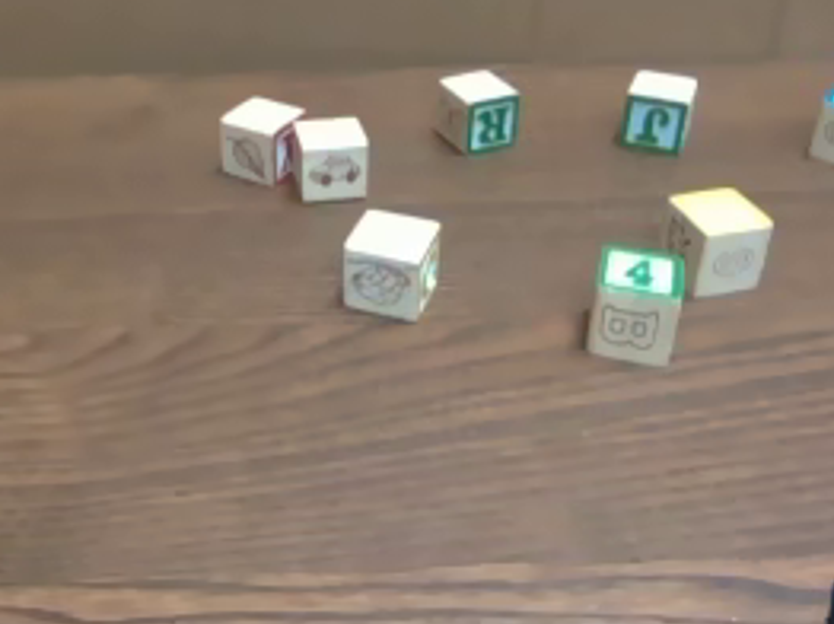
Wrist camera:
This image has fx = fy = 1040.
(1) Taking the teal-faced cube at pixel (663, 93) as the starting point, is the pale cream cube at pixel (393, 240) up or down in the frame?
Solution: down
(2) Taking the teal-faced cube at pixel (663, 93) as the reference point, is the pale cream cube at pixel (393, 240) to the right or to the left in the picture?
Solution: left
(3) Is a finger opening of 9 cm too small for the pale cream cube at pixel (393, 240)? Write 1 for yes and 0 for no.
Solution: 0
